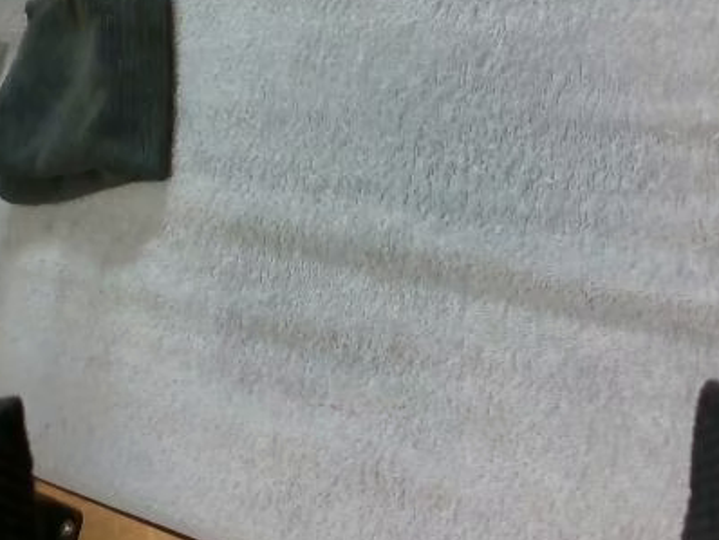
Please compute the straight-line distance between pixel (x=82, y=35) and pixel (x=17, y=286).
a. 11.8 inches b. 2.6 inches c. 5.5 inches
c

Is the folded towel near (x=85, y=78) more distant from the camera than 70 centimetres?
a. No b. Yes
a

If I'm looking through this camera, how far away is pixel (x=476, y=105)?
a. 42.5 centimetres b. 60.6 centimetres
a

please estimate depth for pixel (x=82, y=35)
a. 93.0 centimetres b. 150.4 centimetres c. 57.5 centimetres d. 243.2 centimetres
c

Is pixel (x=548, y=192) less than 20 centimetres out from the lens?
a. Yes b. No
b

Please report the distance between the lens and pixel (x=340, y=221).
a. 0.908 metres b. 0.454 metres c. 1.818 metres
b

